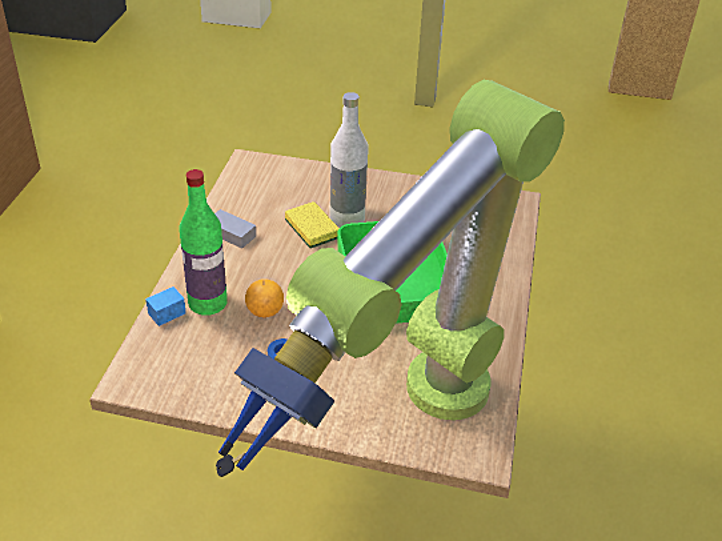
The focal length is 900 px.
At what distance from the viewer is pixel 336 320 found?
118.4 centimetres

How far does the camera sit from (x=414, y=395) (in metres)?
1.538

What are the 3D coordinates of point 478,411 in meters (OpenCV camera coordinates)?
(0.198, 0.237, 1.543)

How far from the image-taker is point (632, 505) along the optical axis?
2.490 meters

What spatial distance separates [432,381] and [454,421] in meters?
0.076

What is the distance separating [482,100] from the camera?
49.23 inches

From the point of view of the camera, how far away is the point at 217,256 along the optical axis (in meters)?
1.624

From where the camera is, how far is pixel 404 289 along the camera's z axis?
1769 mm

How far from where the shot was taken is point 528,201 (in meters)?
2.003

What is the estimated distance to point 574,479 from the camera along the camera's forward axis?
2547 millimetres

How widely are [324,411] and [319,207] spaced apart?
81.9cm

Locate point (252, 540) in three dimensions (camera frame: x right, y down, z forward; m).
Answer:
(-0.284, 0.703, 2.356)

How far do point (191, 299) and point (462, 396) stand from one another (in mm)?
539

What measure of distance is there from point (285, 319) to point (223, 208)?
1.226 feet

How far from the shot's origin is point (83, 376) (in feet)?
9.024

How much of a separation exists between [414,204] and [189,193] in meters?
0.489

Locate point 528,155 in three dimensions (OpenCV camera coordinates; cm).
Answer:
(22.7, -15.7, 123.5)
